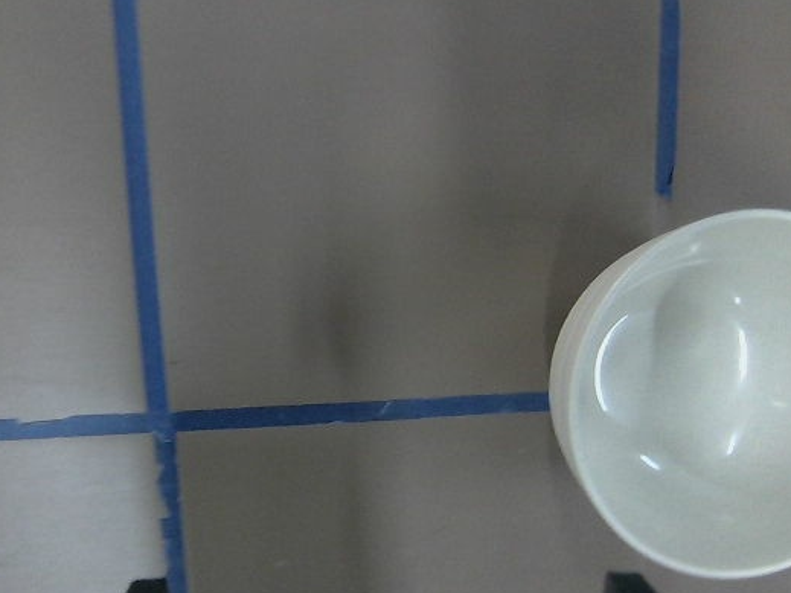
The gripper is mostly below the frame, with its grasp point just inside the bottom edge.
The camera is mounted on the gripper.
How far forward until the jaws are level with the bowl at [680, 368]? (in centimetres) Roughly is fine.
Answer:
About 19 centimetres.
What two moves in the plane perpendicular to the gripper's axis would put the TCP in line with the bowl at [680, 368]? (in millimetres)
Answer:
159 millimetres to the right, then 21 millimetres up.
